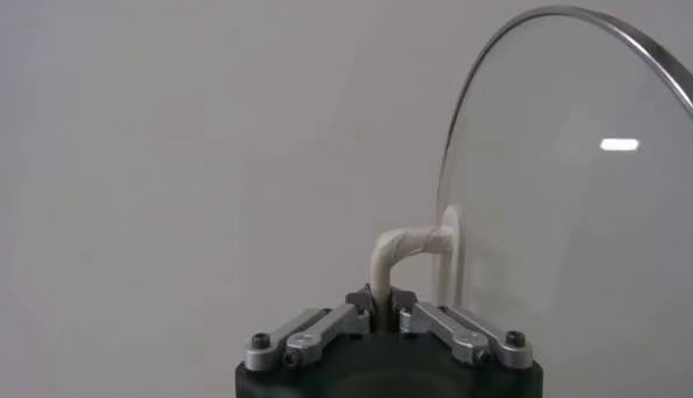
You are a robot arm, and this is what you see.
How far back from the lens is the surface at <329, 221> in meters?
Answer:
about 0.553 meters
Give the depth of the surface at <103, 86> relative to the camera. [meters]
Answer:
about 0.627 meters
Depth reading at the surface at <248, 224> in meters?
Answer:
about 0.584 meters
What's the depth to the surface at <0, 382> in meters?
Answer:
about 0.688 meters
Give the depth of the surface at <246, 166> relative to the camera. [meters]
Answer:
about 0.581 meters
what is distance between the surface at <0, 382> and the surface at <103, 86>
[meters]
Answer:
about 0.555 meters
